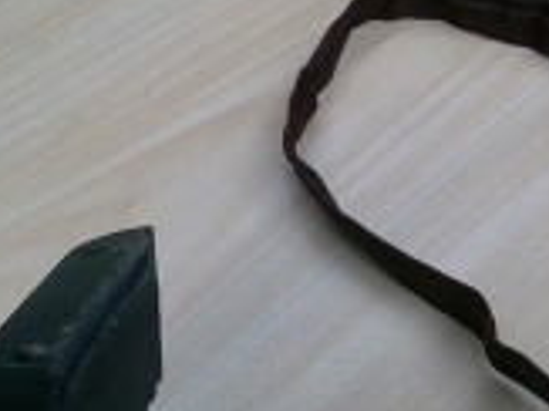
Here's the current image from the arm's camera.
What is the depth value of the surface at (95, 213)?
From the lens, the surface at (95, 213) is about 18.6 cm away.
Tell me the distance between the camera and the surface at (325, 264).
Measured from the camera, the surface at (325, 264) is 17.1 cm away.
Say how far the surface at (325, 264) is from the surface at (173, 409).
The 3D distance between the surface at (325, 264) and the surface at (173, 409) comes to 4.7 cm.
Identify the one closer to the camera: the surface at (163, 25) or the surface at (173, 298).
Between the surface at (163, 25) and the surface at (173, 298), the one closer to the camera is the surface at (173, 298).
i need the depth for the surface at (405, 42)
From the lens, the surface at (405, 42) is about 20.7 cm away.
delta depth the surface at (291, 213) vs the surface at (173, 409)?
The surface at (291, 213) is more remote from the camera than the surface at (173, 409) by 2.4 cm.
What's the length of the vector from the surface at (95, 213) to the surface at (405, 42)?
The distance of the surface at (95, 213) from the surface at (405, 42) is about 9.7 cm.
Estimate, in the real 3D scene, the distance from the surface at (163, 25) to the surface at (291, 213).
Straight-line distance, the surface at (163, 25) to the surface at (291, 213): 7.7 cm.
